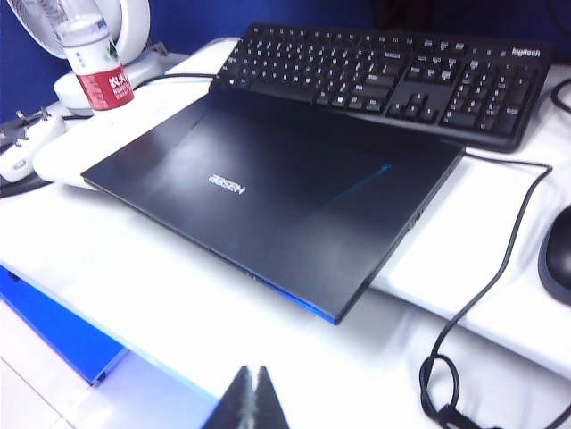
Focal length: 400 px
- After turning the image 90 degrees counterclockwise, is the laptop above or below the grey mouse?
Options: below | above
- below
- To approach the grey mouse from its side facing toward the gripper, should you come in from the right or left, in the camera's view?
Options: right | left
- left
- Suppose a haze effect is added that grows stronger toward the top of the picture; which of the laptop or the grey mouse looks hazier?
Options: the grey mouse | the laptop
- the laptop
